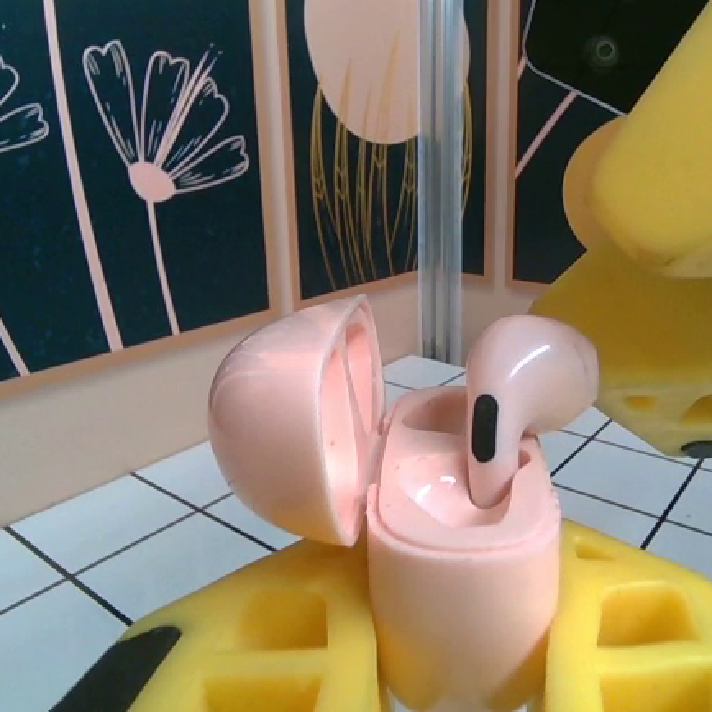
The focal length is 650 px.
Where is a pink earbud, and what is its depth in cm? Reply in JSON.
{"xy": [514, 401], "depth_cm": 7.9}
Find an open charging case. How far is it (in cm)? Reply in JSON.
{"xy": [453, 565], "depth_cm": 6.6}
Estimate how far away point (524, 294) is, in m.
0.828
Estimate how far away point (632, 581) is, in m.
0.078
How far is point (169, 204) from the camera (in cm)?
55.6
